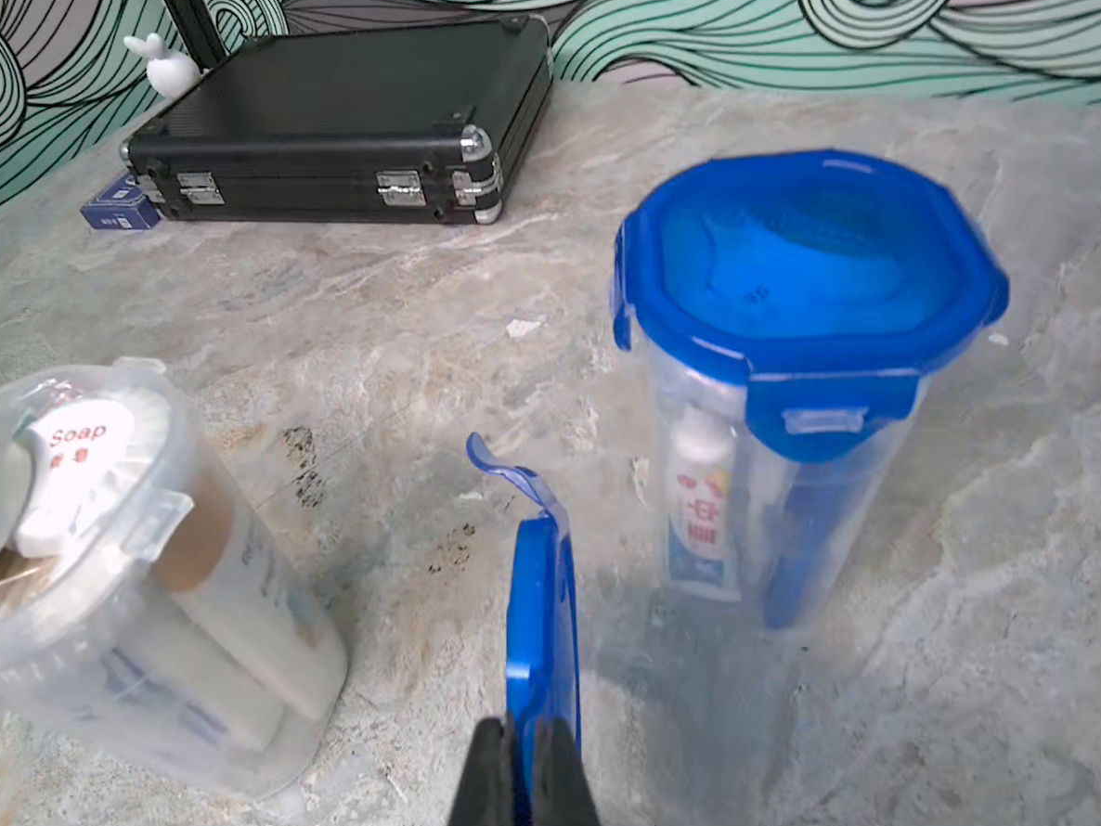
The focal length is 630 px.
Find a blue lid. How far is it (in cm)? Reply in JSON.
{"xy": [810, 276], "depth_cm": 15.6}
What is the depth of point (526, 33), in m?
0.518
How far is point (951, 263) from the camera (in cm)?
15.0
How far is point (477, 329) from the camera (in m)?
0.389
